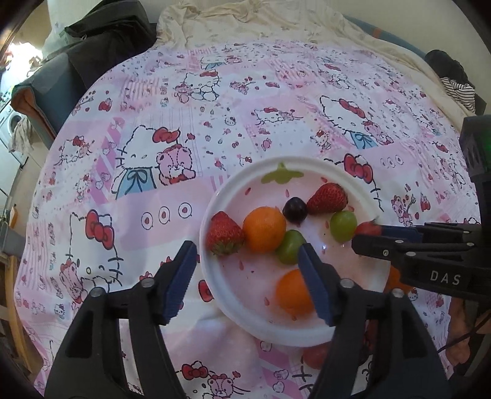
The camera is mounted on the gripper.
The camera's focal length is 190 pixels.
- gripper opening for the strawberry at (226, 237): 3.2 cm.
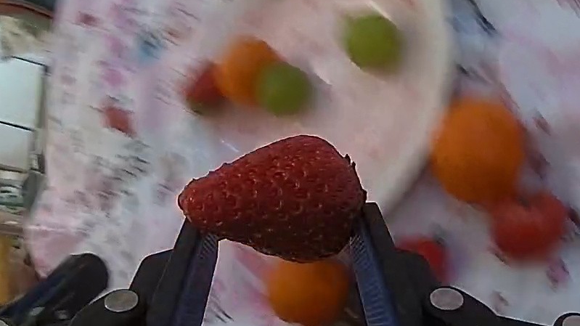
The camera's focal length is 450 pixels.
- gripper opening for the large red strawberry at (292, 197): 3.6 cm.
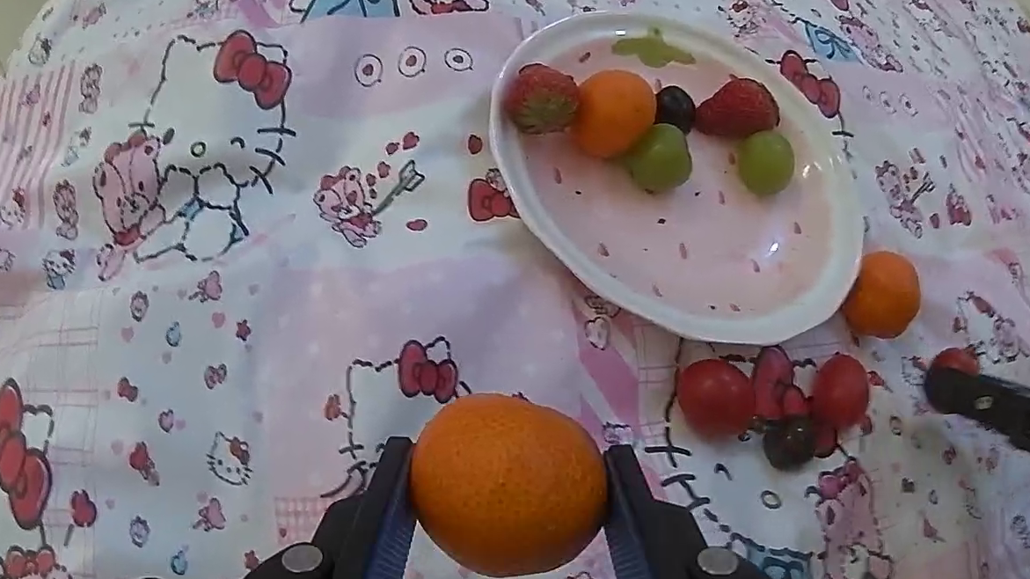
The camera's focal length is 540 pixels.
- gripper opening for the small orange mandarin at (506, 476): 3.9 cm.
